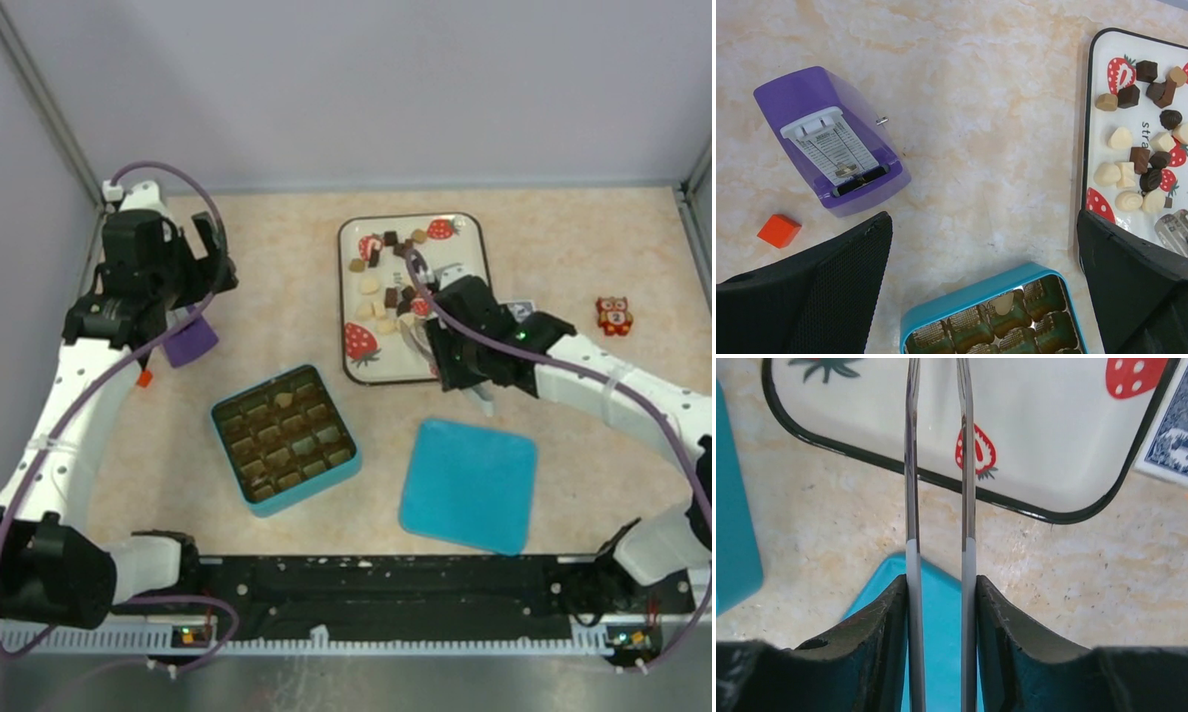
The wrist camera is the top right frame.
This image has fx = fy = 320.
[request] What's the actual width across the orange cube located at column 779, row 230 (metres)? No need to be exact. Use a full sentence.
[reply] Edge to edge, the orange cube located at column 779, row 230 spans 0.03 m.
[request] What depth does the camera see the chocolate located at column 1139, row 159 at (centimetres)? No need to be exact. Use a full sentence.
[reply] From the lens, the chocolate located at column 1139, row 159 is about 43 cm away.
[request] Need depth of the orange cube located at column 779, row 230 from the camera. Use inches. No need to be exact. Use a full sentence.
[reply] The camera sees the orange cube located at column 779, row 230 at a depth of 12 in.
